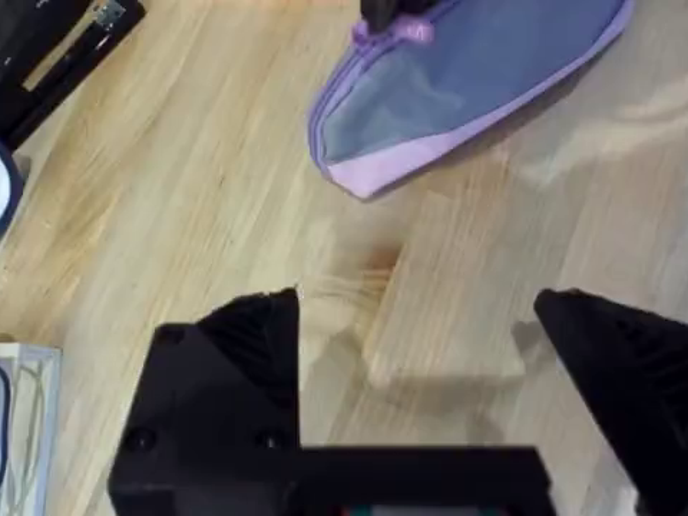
### In this picture, how far from the camera is the bag near x=462, y=86 in mm? Roughly is fine. Say it as you would aloud.
Three hundred twelve millimetres

### How far is the spot at x=672, y=221 from me, looking through this camera in mm? Roughly is fine. Say it as you would aloud.
Three hundred nine millimetres

### I need to know which is nearer the camera, the spot at x=248, y=377 or the spot at x=314, y=310.
The spot at x=248, y=377

### Estimate how far the bag near x=462, y=86 lies from the spot at x=248, y=377 in the physical scene. (in mm) Roughly is fine. Say it as you would aloud.
Two hundred twenty-seven millimetres

### distance from the spot at x=585, y=254 to the spot at x=154, y=250 in mm? Roughly is fine. Say it as you would aloud.
Two hundred ninety-one millimetres

### What's the as-the-crow-flies distance from the spot at x=672, y=221 to the spot at x=314, y=310 in mm? Roughly is fine. Say it as you would aloud.
Two hundred thirteen millimetres

### the spot at x=585, y=254 further from lens than the spot at x=154, y=250
No

